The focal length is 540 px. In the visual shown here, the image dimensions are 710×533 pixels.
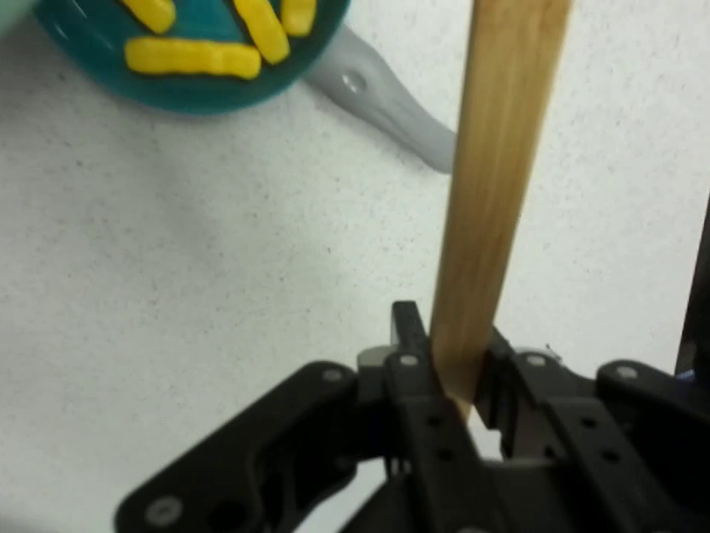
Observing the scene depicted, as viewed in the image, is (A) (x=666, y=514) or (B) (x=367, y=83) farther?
(B) (x=367, y=83)

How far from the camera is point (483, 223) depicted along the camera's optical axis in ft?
0.358

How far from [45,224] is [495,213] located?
0.234 meters

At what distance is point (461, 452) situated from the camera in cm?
9.0

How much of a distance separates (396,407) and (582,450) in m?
0.033

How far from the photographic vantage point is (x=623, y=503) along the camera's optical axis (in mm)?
77

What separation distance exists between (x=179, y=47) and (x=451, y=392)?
0.164m

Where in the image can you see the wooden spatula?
(499, 185)

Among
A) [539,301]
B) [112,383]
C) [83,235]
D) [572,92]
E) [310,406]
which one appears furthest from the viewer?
[539,301]

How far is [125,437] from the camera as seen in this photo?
396mm

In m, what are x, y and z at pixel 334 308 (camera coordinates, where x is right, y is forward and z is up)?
(-0.014, 0.356, -0.028)

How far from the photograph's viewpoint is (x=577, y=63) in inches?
10.95

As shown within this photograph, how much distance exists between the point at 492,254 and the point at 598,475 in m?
0.046

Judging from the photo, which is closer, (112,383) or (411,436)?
(411,436)

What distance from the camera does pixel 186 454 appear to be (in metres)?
0.095

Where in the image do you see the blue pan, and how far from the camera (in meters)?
(193, 97), 0.217 meters

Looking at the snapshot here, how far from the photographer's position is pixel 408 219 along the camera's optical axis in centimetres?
32.0

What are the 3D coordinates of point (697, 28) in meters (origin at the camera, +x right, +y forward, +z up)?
(0.175, 0.284, 0.122)

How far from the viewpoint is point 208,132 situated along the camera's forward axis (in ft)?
0.818
